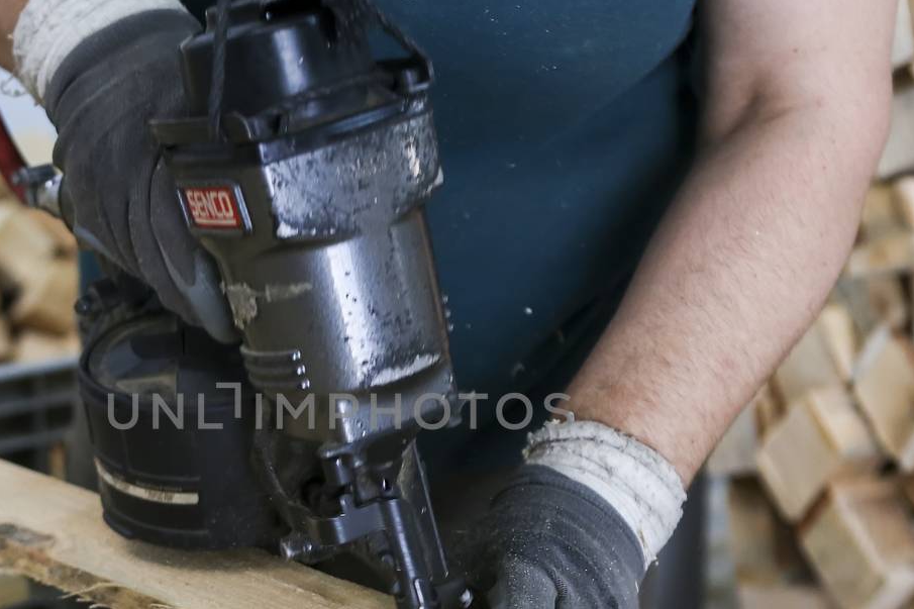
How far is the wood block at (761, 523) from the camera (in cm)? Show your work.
Edge pixels: (751, 476), (771, 581)
Actual size ≈ 17.3 cm
Apparent size = √((771 − 751)² + (581 − 476)²) = 107 px
Focal length ≈ 1440 px
Depth = focal length × actual size ÷ apparent size = 1440 × 17.3 ÷ 107 = 232.8 cm
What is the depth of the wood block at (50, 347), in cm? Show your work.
Edge pixels: (15, 346), (77, 348)
Actual size ≈ 13.5 cm
Apparent size = √((77 − 15)² + (348 − 346)²) = 62 px
Depth = focal length × actual size ÷ apparent size = 1440 × 13.5 ÷ 62 = 313.5 cm
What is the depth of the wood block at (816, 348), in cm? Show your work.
Edge pixels: (850, 316), (782, 404)
Actual size ≈ 16.4 cm
Apparent size = √((850 − 782)² + (404 − 316)²) = 111 px
Depth = focal length × actual size ÷ apparent size = 1440 × 16.4 ÷ 111 = 212.8 cm
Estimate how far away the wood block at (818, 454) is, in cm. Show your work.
Edge pixels: (764, 485), (861, 417)
Actual size ≈ 17.4 cm
Apparent size = √((861 − 764)² + (485 − 417)²) = 118 px
Depth = focal length × actual size ÷ apparent size = 1440 × 17.4 ÷ 118 = 212.3 cm
